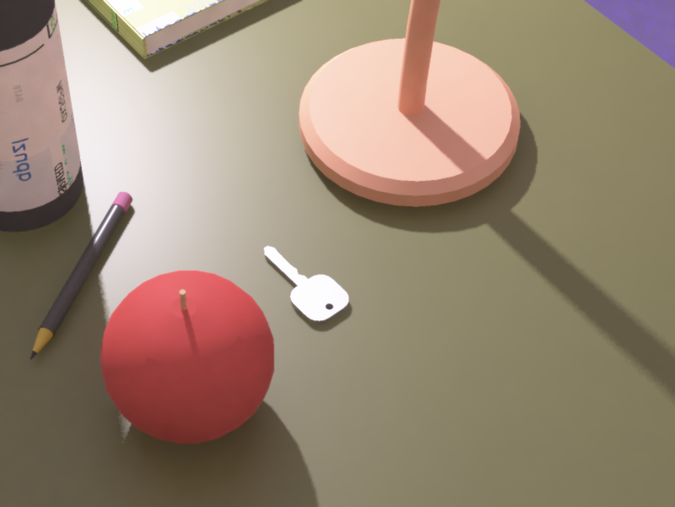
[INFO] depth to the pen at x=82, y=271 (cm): 66
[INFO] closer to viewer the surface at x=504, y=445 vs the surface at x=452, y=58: surface at x=504, y=445
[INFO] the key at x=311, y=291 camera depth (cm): 67
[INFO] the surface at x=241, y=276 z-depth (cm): 68
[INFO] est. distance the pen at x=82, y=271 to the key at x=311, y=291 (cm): 11
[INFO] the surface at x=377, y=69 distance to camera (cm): 74
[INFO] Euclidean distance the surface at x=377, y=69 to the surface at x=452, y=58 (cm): 4
